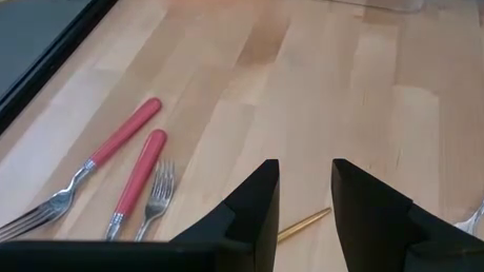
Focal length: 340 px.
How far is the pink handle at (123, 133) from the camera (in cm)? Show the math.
True size ~ 9.4 cm
Edge pixels: (94, 163), (158, 100)
Size in the image = sqrt((158 - 94)**2 + (163 - 100)**2) = 90 px
Depth = focal length * true size / size in the image = 340 * 9.4 / 90 = 35.5 cm
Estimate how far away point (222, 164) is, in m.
0.339
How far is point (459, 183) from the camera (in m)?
0.299
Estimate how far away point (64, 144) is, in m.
0.376
